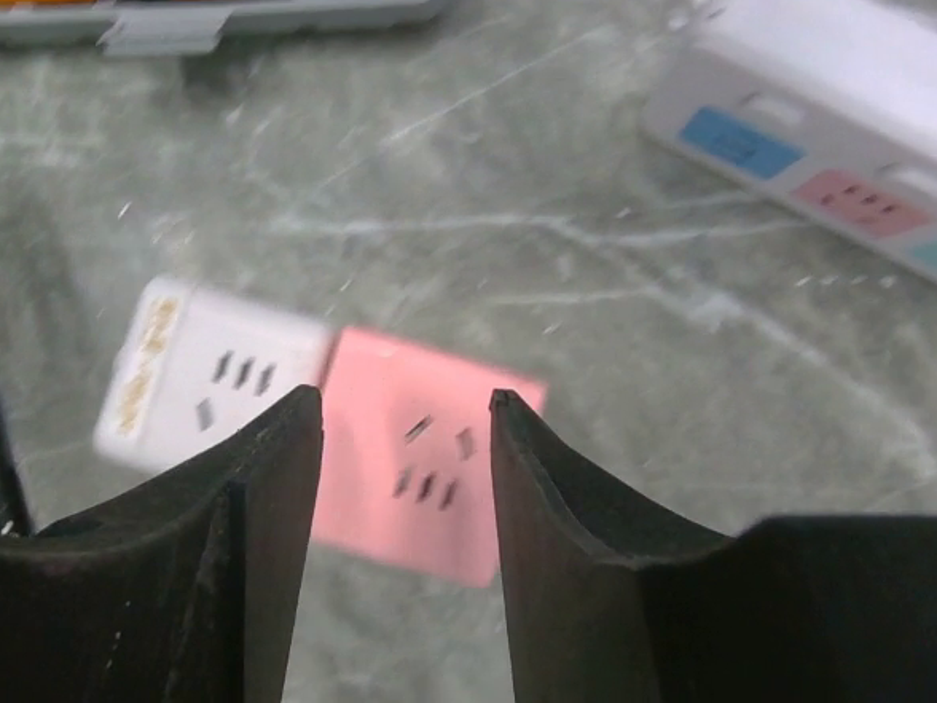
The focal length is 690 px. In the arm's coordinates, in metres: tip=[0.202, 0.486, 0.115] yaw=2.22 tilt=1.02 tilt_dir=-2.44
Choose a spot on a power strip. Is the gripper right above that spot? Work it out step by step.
Power strip: pixel (897, 133)
Where the gripper would land: (423, 407)
Offset right in the image ≈ 0.122 m
Offset up in the image ≈ 0.068 m
Image right, in the arm's axes = (cos(yaw), sin(yaw)) = (cos(2.22), sin(2.22)) = (-0.605, 0.797)
Image up, in the arm's axes = (-sin(yaw), cos(yaw)) = (-0.797, -0.605)
Move = offset right · image right + offset up · image up = 0.122 · (-0.605, 0.797) + 0.068 · (-0.797, -0.605) = (-0.128, 0.056) m
Target = tip + move = (0.202, 0.486) + (-0.128, 0.056) = (0.074, 0.542) m
Distance to move = √((-0.128)² + 0.056²) = 0.140 m
Lined up (within 0.02 m)? 0.140 ≥ 0.02, so no
